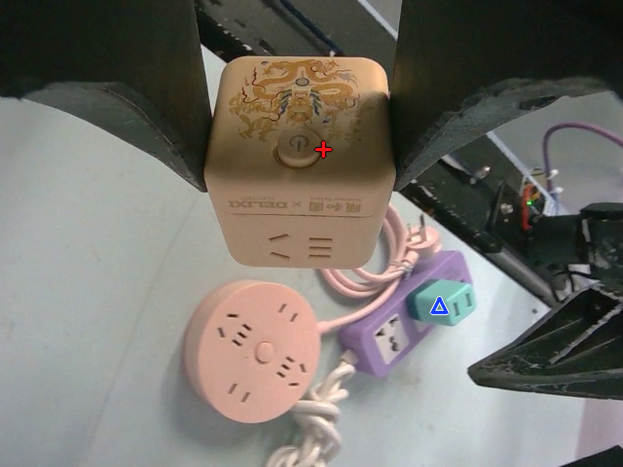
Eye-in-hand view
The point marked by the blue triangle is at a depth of 353 mm.
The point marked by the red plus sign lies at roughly 119 mm from the camera.
